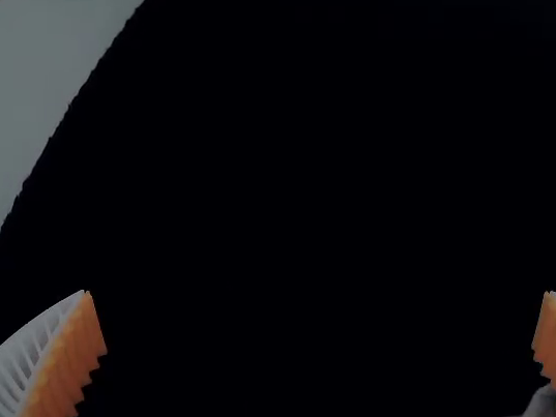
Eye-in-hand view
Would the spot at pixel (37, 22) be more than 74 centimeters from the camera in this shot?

no

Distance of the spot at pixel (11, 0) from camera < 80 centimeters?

yes

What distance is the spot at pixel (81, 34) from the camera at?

46.7 centimeters

